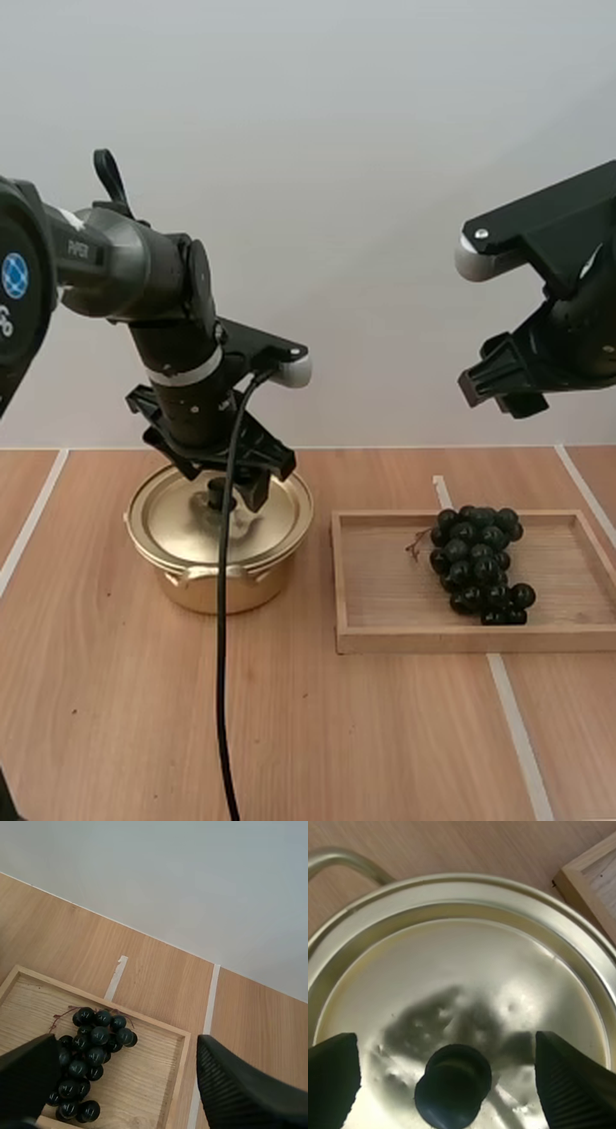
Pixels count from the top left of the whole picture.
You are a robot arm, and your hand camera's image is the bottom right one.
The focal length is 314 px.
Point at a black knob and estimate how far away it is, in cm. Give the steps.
Pixel: (452, 1086)
Edges: (432, 1127), (473, 1048)
Apparent size = sqrt((473 - 432)**2 + (1127 - 1048)**2) = 89 px
Physical size ~ 3.3 cm
Depth = focal length * physical size / apparent size = 314 * 3.3 / 89 = 11.6 cm
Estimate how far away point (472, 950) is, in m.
0.139
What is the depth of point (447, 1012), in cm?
13.4
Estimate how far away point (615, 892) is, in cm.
19.6
